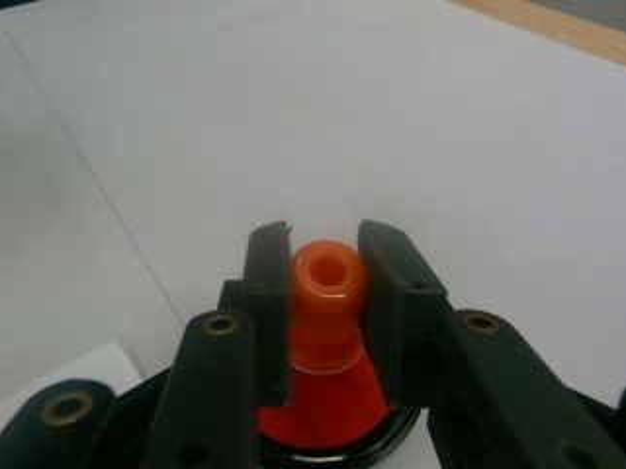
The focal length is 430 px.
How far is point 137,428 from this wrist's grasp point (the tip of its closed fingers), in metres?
0.063

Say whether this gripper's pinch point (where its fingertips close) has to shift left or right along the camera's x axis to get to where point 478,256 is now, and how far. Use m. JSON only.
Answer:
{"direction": "right", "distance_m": 0.063}

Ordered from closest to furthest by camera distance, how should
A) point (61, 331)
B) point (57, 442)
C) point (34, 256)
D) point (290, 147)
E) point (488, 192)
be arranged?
point (57, 442)
point (61, 331)
point (34, 256)
point (488, 192)
point (290, 147)

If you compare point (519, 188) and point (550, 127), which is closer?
point (519, 188)

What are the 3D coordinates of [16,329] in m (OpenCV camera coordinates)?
(-0.108, 0.035, 0.147)

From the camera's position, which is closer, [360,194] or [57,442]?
[57,442]

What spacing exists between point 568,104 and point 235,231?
19.9 cm

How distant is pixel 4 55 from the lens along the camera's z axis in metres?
0.280

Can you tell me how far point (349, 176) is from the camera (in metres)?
0.203

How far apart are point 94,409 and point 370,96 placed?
0.228m

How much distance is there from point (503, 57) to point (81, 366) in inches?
11.48

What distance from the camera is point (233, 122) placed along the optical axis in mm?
232

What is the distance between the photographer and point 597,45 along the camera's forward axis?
0.328 m

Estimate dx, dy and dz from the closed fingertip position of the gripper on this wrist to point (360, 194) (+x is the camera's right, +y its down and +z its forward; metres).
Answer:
(0.020, -0.025, 0.082)

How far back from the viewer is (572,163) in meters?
0.210

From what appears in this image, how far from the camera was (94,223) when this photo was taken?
0.181m

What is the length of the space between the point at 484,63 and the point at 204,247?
21.5 centimetres

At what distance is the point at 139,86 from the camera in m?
0.256

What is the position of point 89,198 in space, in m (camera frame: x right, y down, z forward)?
(-0.105, -0.017, 0.192)

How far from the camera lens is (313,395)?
0.400ft

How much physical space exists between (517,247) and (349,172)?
0.259ft

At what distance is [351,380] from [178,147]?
0.152 m

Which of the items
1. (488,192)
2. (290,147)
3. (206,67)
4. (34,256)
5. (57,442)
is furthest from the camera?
(206,67)

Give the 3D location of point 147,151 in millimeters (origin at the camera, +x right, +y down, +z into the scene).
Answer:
(-86, -43, 215)

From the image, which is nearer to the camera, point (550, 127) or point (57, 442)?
point (57, 442)

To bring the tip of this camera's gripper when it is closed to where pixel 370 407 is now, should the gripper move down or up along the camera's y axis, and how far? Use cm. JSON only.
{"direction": "down", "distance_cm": 4.2}

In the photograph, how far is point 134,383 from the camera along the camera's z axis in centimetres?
13.0
